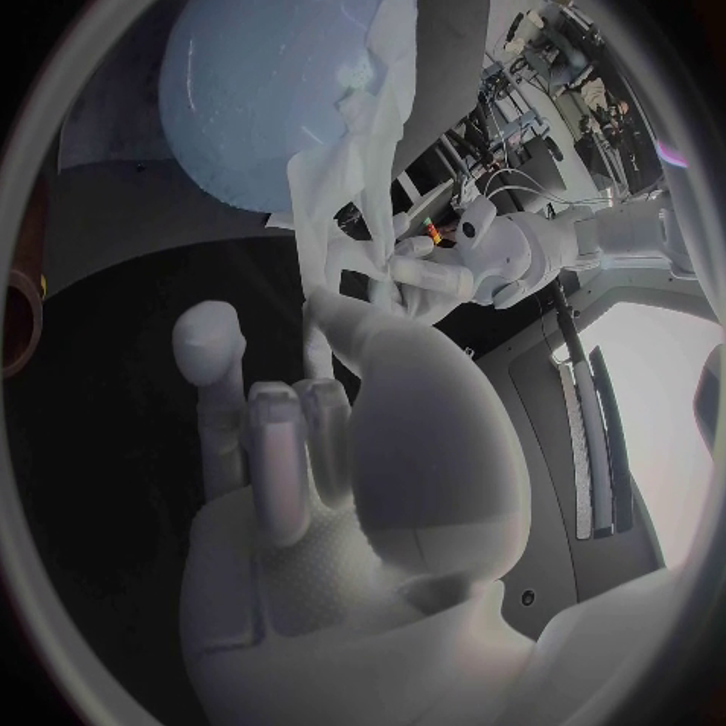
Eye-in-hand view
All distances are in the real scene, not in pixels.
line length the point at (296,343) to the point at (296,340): 0.4 inches
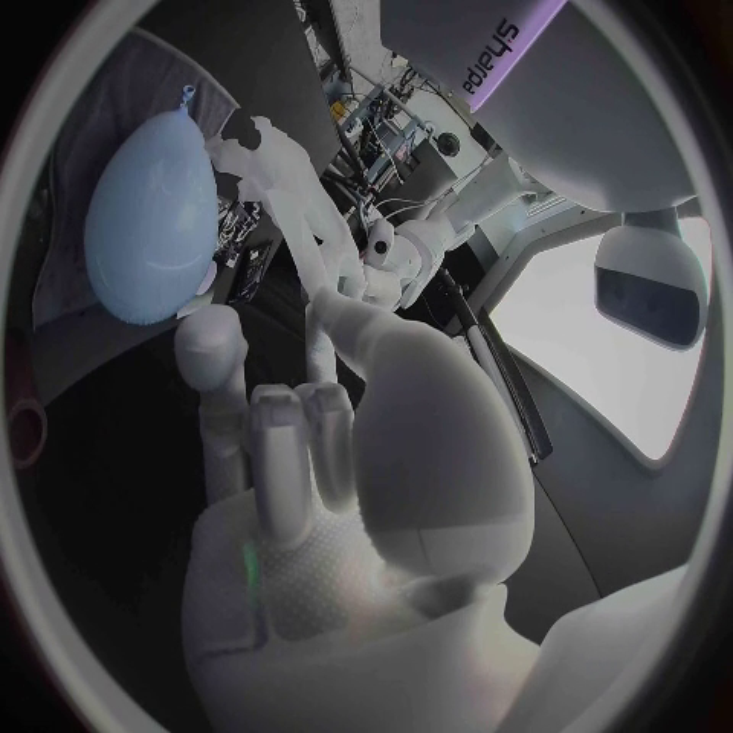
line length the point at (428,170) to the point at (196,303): 57.8 inches
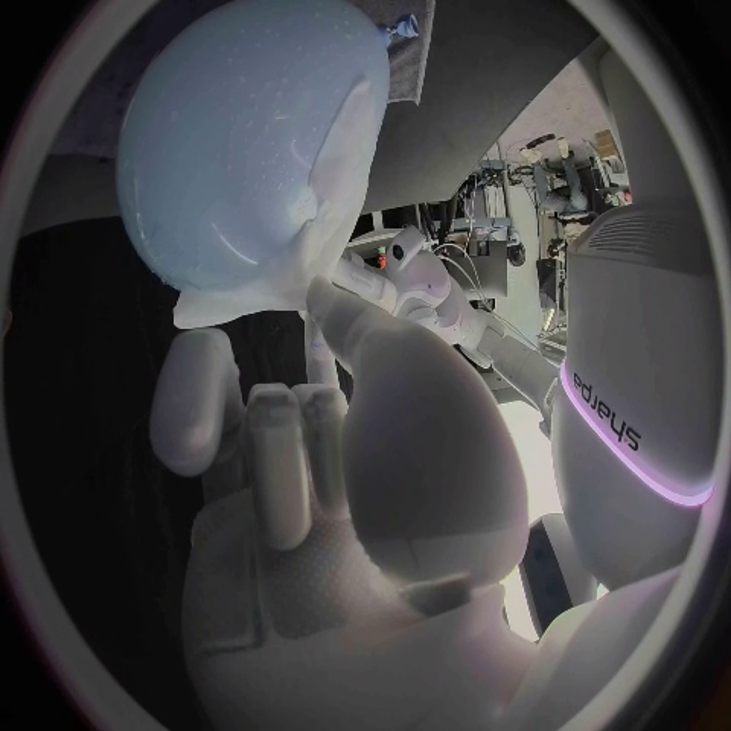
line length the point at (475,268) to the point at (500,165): 24.1 inches
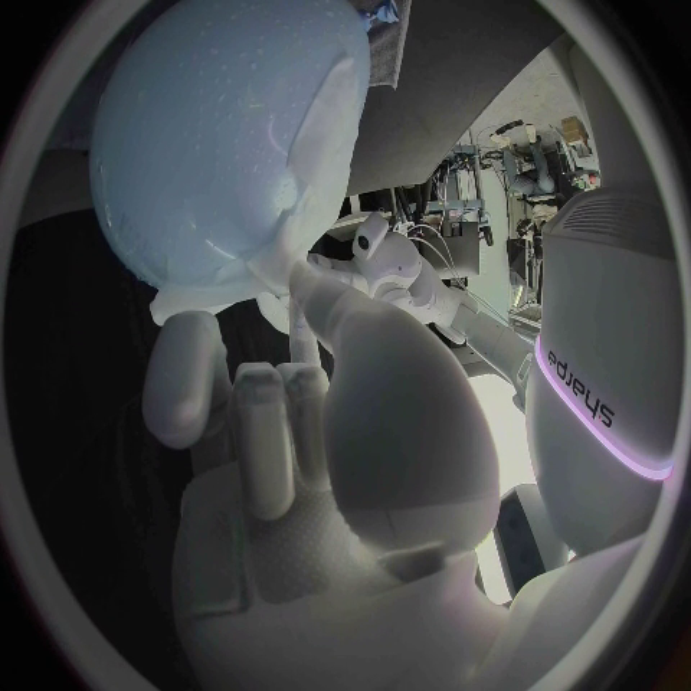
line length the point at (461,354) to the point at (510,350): 105.6 inches
